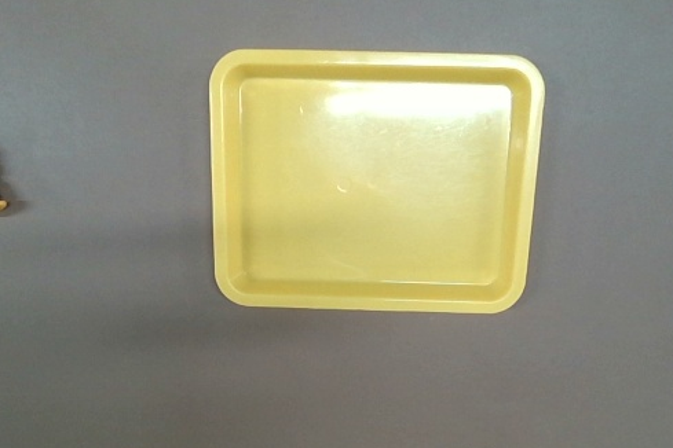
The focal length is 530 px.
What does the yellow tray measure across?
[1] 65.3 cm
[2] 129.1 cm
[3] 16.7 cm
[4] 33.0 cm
4
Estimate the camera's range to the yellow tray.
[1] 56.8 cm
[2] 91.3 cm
1
